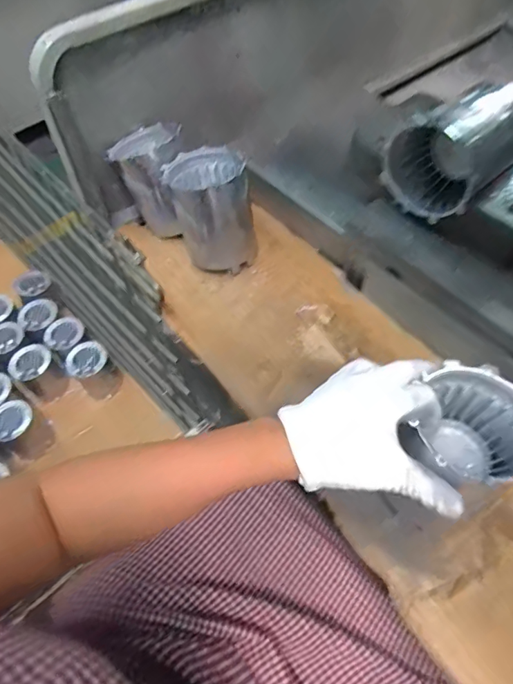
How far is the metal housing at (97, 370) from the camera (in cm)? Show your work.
Opposite edges: (73, 348), (117, 392)
Physical span ~ 14.4 cm
Span in pixels = sqrt((117 - 73)**2 + (392 - 348)**2) = 62 px
Focal length ~ 470 px
Distance = focal length * physical span / span in pixels = 470 * 14.4 / 62 = 109.2 cm
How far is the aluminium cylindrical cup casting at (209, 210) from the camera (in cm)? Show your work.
Opposite edges: (201, 147), (223, 272)
Physical span ~ 15.6 cm
Span in pixels = sqrt((223 - 201)**2 + (272 - 147)**2) = 127 px
Distance = focal length * physical span / span in pixels = 470 * 15.6 / 127 = 57.7 cm
